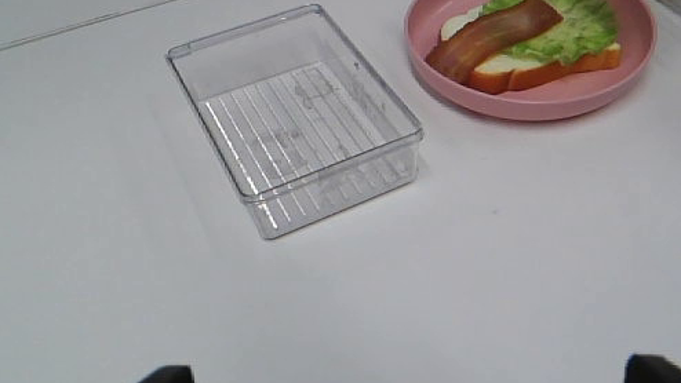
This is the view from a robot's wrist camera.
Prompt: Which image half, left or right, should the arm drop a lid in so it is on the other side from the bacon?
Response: left

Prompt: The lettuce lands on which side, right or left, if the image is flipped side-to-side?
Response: left

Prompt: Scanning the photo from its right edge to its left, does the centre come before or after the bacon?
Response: after

